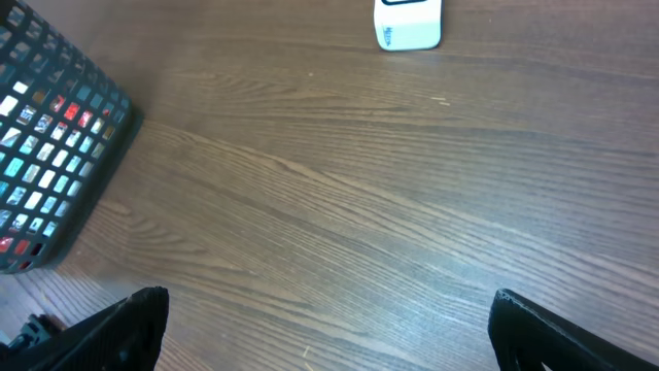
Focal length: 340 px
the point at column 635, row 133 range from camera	35.1 centimetres
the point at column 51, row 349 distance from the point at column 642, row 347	41.0 centimetres
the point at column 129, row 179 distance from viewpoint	59.6 centimetres
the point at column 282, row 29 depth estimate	60.9 centimetres
